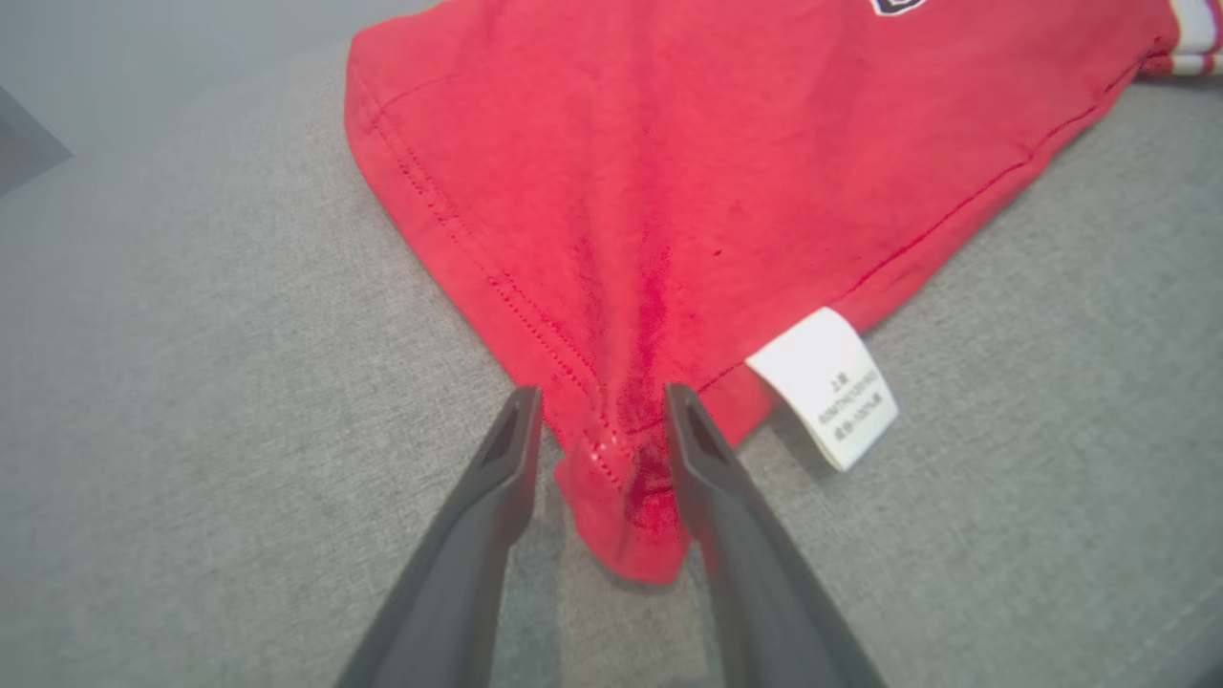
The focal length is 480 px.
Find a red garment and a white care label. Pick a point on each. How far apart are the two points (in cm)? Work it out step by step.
Red garment: pixel (673, 170), depth ~ 14.5 cm
White care label: pixel (817, 366), depth ~ 10.6 cm
Gap in the image plane ~ 6.3 cm
Depth gap = 14.5 - 10.6 = 3.9 cm
Straight-line distance = sqrt(gap in the image plane**2 + depth gap**2) = sqrt(6.3**2 + 3.9**2) = 7.4 cm
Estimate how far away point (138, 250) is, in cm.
18.0
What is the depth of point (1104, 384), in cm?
11.5
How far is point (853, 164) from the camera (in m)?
0.142
